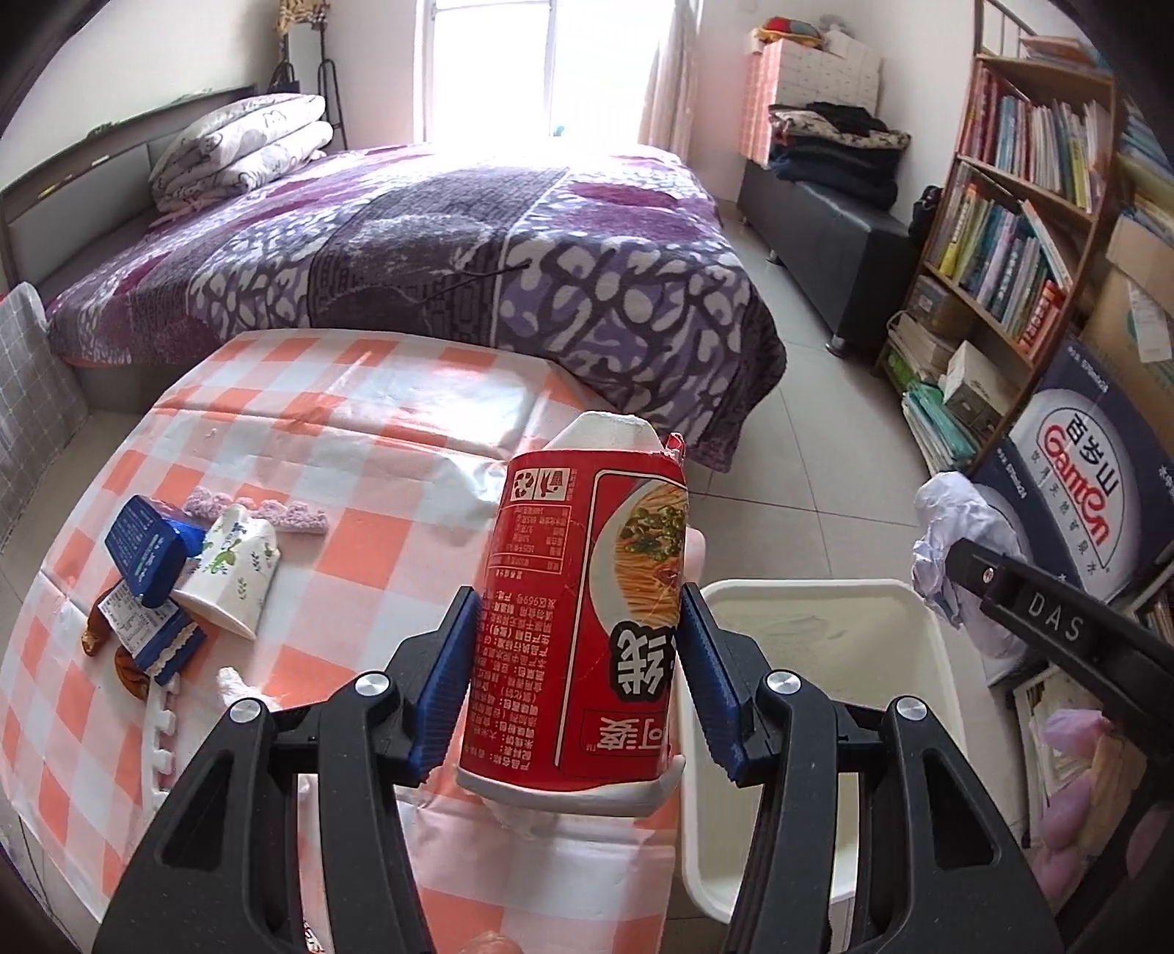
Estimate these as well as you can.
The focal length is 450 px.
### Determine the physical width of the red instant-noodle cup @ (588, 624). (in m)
0.046 meters

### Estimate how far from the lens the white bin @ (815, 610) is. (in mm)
301 millimeters

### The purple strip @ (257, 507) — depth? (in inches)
11.4 inches

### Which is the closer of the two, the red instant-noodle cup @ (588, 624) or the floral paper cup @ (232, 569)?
the red instant-noodle cup

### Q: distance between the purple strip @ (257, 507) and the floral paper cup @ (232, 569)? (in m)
0.088 meters

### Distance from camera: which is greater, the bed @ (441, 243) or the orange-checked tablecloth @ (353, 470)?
the bed

